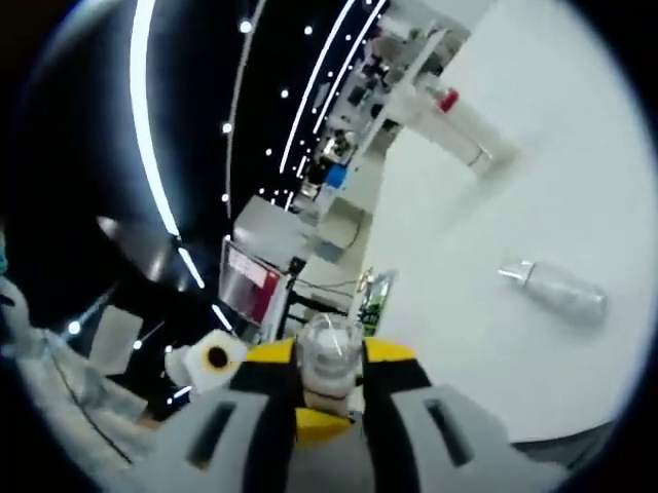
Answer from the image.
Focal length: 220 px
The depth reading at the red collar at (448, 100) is 0.190m.
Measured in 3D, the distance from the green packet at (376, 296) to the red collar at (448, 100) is 0.393m.
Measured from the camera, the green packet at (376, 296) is 0.451m away.
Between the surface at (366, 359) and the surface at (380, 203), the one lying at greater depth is the surface at (380, 203).
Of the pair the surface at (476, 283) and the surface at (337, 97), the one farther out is the surface at (337, 97).
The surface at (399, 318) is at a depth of 0.333m.
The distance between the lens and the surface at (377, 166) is 2.612m.
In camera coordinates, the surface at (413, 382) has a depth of 0.068m.
